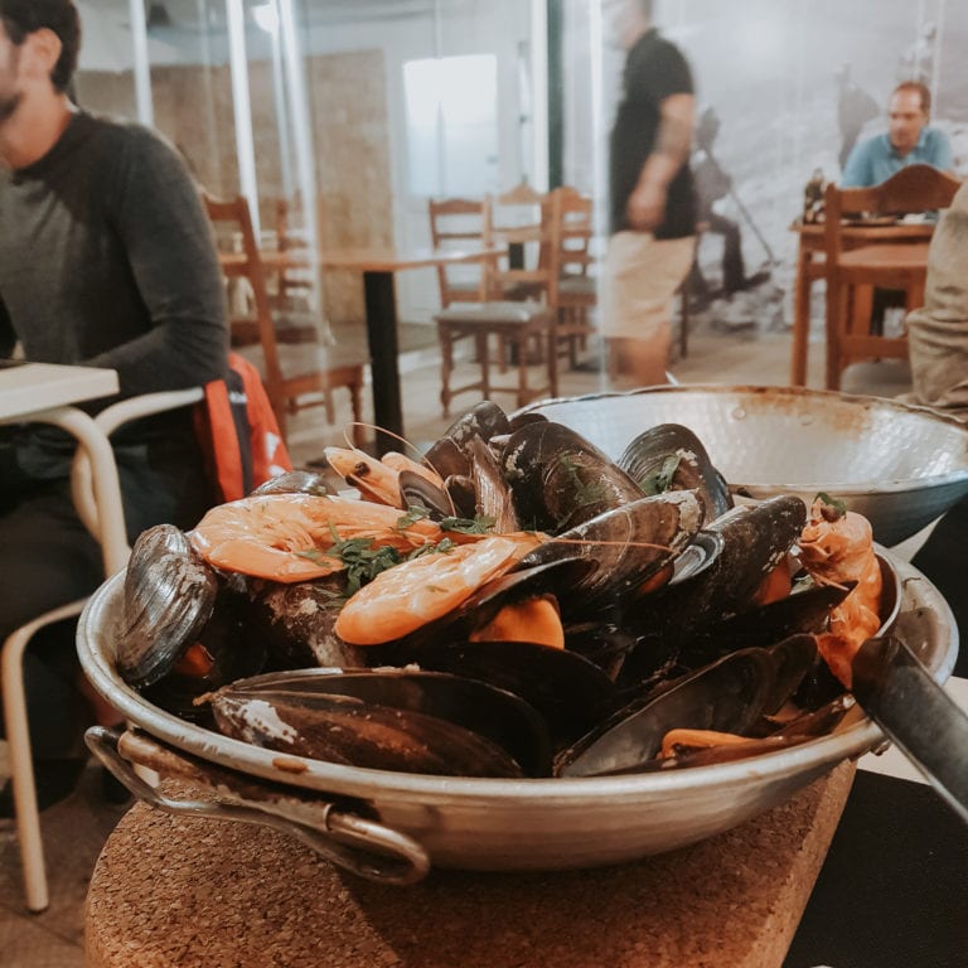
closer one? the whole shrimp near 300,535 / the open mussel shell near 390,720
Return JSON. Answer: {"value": "open mussel shell"}
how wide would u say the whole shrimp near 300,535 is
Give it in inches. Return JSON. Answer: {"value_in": 1.0}
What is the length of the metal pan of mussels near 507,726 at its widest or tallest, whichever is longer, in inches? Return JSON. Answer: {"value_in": 8.8}
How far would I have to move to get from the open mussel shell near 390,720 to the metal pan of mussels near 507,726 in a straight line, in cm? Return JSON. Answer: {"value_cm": 3.0}
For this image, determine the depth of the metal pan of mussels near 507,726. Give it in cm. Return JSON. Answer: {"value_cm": 35.4}
